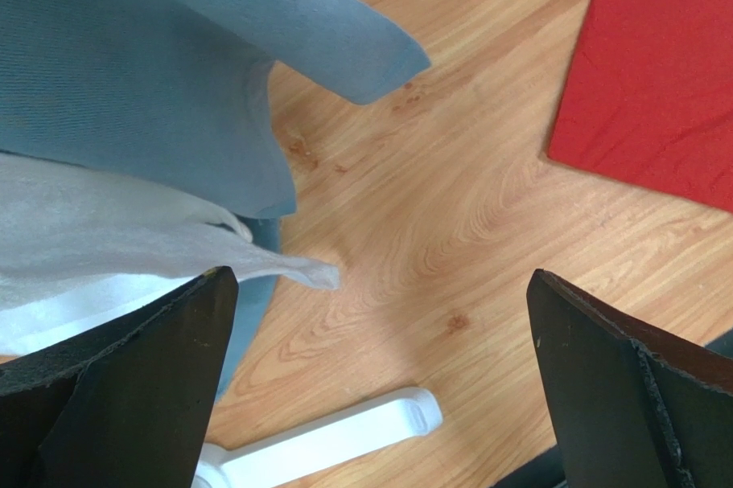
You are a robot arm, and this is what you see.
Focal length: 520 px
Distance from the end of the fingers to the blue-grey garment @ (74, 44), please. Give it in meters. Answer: 0.098 m
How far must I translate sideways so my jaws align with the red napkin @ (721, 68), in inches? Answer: right 9.5 in
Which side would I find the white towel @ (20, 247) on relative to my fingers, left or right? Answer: left
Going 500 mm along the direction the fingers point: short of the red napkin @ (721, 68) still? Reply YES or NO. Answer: NO
